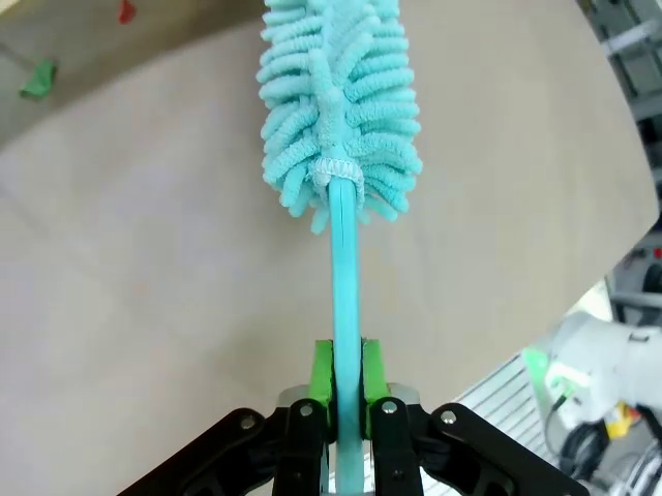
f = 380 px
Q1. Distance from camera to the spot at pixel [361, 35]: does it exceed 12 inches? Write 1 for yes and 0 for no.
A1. 0

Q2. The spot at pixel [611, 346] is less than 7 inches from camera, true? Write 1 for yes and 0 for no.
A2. 0

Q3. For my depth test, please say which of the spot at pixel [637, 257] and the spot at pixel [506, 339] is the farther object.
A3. The spot at pixel [637, 257]

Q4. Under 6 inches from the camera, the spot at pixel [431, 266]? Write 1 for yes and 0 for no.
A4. 0

